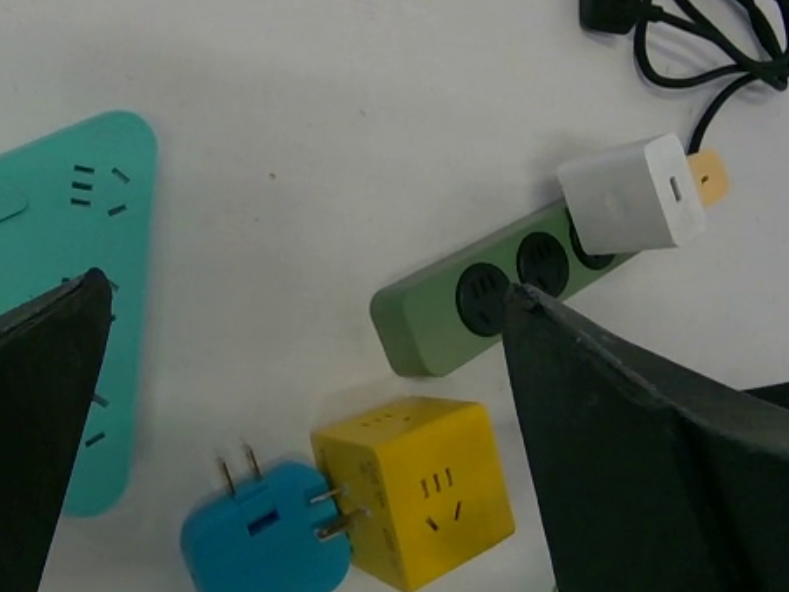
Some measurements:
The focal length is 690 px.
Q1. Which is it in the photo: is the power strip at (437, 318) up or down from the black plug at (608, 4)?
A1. down

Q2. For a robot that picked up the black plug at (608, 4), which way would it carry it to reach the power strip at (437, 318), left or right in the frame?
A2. left

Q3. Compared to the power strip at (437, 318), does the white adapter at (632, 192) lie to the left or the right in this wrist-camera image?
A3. right

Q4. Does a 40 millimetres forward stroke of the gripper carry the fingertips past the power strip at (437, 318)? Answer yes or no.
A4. No

